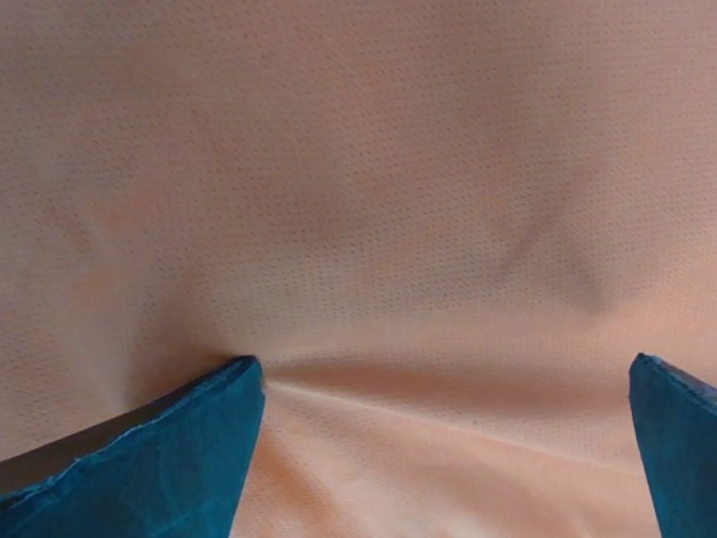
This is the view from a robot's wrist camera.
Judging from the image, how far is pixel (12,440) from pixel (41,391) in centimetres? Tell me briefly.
Somewhere around 1.7 cm.
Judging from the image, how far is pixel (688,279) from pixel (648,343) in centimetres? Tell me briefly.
Somewhere around 2.1 cm.
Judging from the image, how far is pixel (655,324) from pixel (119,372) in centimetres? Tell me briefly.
Somewhere around 13.5 cm.
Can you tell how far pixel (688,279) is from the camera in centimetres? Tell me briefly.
15.6 cm.
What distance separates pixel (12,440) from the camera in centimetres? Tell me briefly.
Roughly 15.9 cm from the viewpoint.
